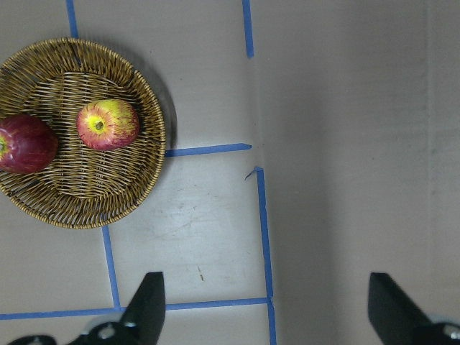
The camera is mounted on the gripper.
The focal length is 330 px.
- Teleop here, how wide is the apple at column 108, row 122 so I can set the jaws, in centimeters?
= 7.2
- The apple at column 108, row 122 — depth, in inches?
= 15.7
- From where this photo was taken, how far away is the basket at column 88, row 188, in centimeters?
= 47.7
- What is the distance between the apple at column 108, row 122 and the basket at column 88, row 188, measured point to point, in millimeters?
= 128
